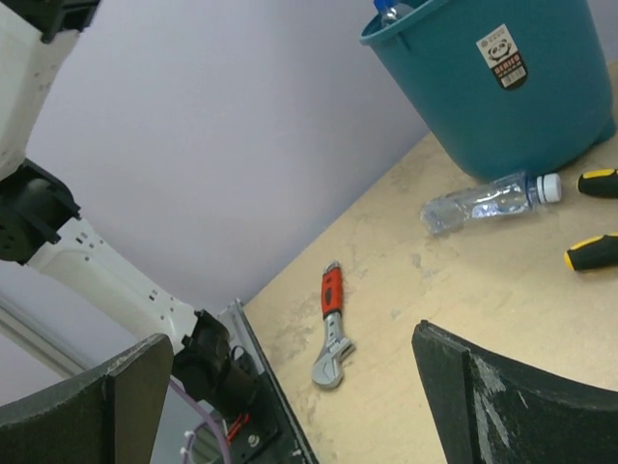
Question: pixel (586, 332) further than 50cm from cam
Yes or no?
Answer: No.

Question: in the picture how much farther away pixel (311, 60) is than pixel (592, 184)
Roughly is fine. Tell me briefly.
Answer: Relative to the camera, pixel (311, 60) is deeper than pixel (592, 184) by 34cm.

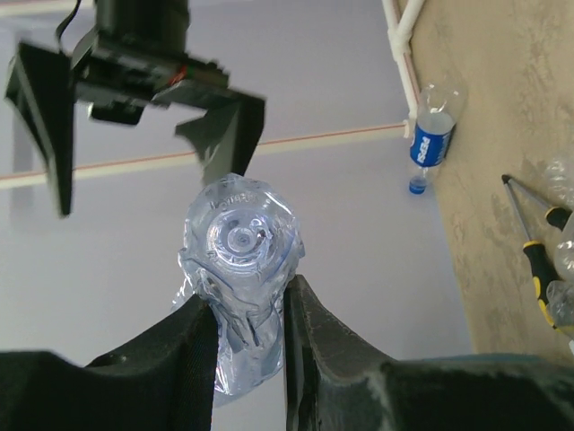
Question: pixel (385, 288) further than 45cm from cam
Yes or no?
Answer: Yes.

